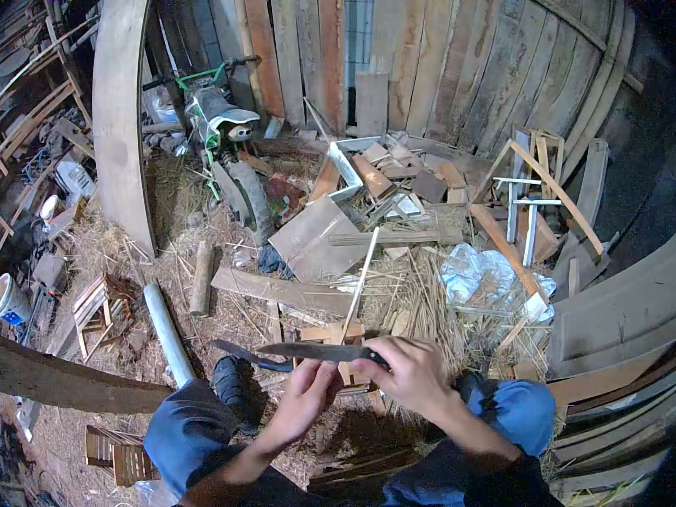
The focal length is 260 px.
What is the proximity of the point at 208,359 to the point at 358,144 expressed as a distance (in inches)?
47.47

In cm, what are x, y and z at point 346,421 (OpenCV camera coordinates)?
(3.6, 52.9, 69.8)

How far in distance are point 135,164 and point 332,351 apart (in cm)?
114.0

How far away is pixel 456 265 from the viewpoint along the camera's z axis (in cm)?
98.9

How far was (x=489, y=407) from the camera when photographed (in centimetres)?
36.2

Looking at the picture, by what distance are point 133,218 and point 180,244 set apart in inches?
11.43

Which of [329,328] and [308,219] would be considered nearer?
[329,328]

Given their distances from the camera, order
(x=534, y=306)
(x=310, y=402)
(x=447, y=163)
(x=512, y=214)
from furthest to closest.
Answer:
(x=447, y=163)
(x=512, y=214)
(x=534, y=306)
(x=310, y=402)

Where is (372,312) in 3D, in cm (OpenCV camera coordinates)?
(12.3, 21.1, 90.7)

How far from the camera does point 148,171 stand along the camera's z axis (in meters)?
1.187

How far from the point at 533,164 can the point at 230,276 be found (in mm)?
1370

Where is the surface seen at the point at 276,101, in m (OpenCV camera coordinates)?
(-0.337, -0.870, 1.266)

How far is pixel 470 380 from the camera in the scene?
2.301 feet

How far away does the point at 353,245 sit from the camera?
96.6 centimetres

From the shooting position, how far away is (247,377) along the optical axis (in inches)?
28.80

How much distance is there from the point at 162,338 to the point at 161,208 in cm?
73.8

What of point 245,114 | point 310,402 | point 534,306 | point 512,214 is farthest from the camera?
point 512,214

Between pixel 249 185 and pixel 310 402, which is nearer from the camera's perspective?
pixel 310 402

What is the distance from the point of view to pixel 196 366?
0.749 m

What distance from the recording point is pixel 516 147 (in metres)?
0.838

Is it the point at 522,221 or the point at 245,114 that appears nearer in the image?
the point at 245,114

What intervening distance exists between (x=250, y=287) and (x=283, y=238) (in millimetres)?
231

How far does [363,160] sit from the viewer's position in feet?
4.104
